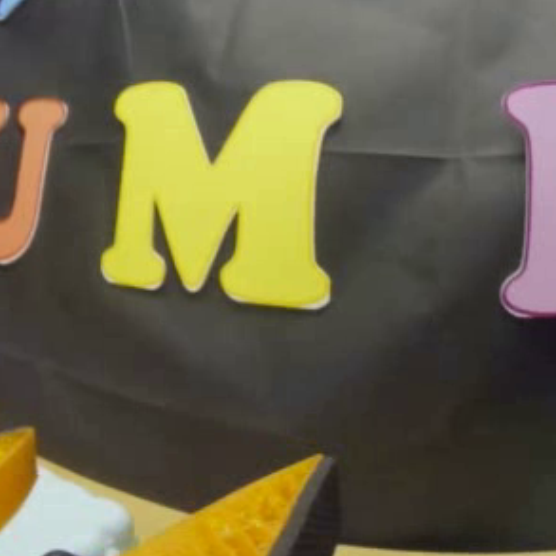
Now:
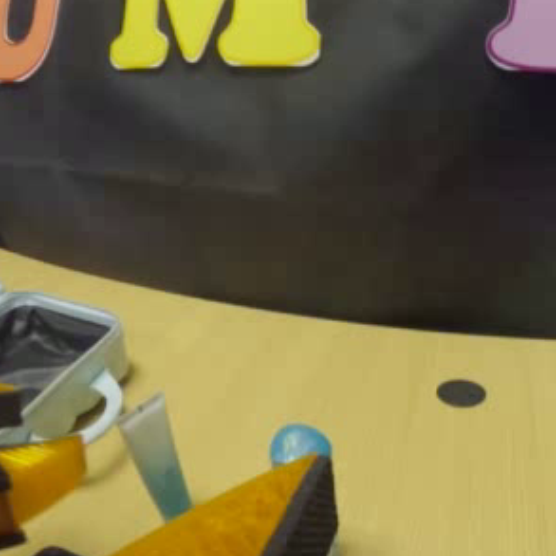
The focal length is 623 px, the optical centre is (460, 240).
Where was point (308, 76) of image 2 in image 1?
[317, 320]
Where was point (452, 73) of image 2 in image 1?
[466, 321]
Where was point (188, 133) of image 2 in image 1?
[189, 359]
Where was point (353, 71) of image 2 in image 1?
[364, 317]
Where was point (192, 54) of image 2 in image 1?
[192, 282]
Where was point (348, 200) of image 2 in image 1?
[359, 436]
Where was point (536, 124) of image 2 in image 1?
[545, 361]
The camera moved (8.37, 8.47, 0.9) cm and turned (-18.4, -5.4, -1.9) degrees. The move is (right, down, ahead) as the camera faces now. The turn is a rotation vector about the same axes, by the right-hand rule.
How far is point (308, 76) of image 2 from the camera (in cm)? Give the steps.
Match in image 1: (317, 320)
Lens distortion: too large to triangulate
Depth ≈ 72.8 cm
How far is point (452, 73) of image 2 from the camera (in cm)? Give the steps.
Match in image 1: (466, 321)
Lens distortion: too large to triangulate
Depth ≈ 71.0 cm
